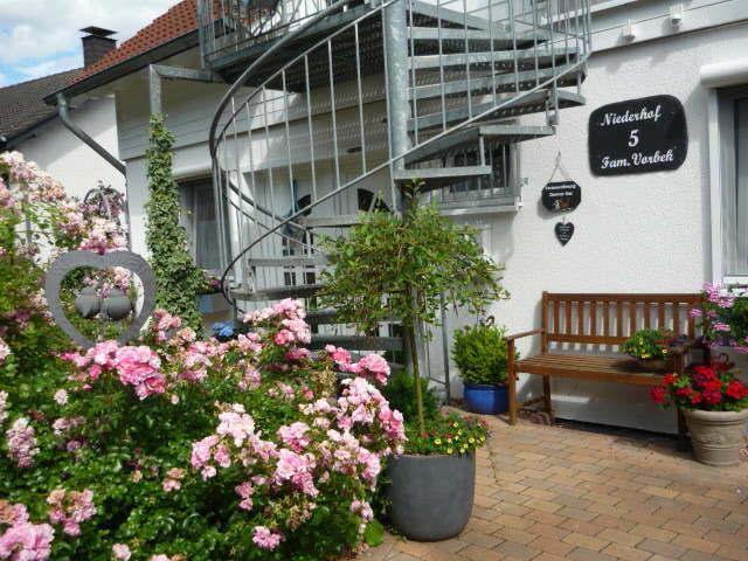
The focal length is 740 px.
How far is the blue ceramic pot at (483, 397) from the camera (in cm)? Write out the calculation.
Opposite edges: (463, 399), (508, 399)
Physical size ≈ 34.4 cm
Size in the image = 508 - 463 = 45 px
Depth = focal length · physical size / size in the image = 740 · 34.4 / 45 = 565.7 cm
